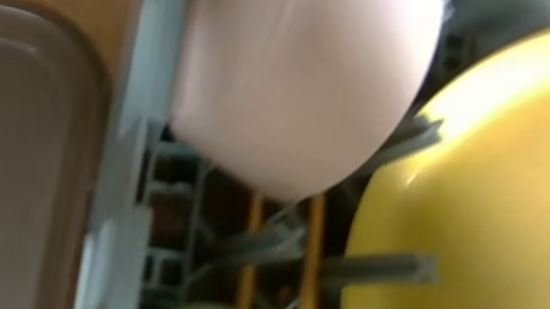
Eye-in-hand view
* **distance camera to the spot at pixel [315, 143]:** 19 cm
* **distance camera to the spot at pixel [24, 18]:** 26 cm
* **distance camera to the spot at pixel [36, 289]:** 24 cm
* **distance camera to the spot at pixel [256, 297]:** 26 cm
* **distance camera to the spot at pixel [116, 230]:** 17 cm
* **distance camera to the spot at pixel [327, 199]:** 29 cm
